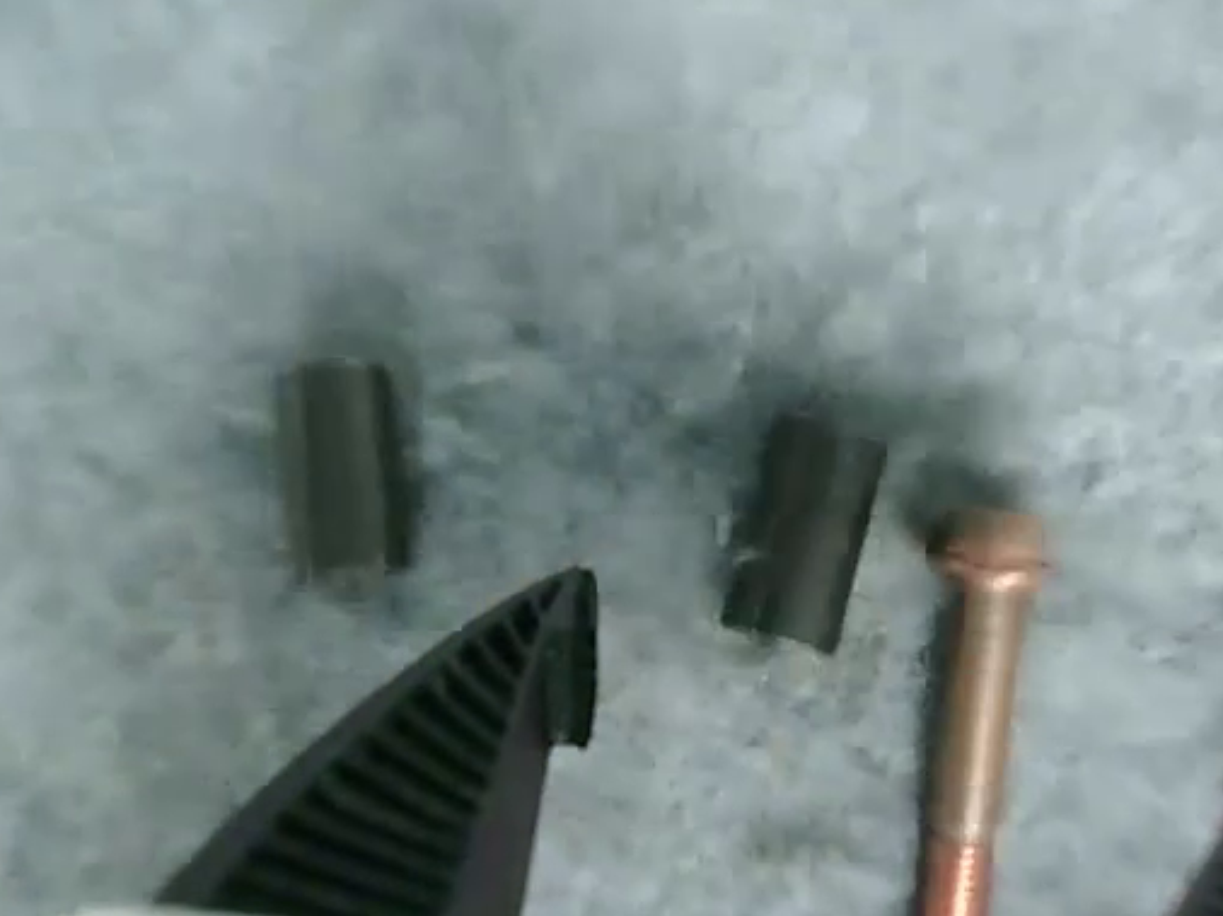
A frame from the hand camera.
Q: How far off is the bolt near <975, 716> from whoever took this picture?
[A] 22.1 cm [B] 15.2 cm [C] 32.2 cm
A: B
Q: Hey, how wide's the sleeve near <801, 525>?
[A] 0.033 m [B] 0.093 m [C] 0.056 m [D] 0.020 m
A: D
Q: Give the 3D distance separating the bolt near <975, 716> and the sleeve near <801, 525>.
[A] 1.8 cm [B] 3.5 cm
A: B
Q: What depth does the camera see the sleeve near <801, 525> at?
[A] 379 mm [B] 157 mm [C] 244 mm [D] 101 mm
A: B
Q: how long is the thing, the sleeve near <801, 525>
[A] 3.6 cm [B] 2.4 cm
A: A
